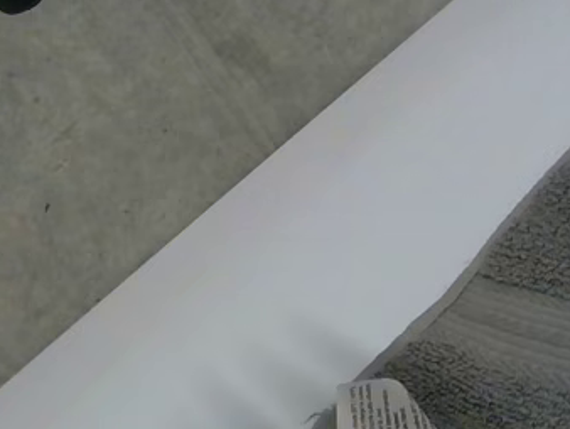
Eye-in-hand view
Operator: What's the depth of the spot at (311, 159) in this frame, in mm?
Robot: Roughly 590 millimetres from the viewpoint.
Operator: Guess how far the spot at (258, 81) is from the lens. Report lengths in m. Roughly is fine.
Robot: Its depth is about 0.67 metres.
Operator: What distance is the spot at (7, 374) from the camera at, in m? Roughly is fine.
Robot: It's 0.60 metres away.
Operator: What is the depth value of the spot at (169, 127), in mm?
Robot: 639 millimetres from the camera.
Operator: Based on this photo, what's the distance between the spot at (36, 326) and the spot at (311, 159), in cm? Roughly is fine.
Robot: Best guess: 29 centimetres.
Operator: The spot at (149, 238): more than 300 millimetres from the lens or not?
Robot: yes
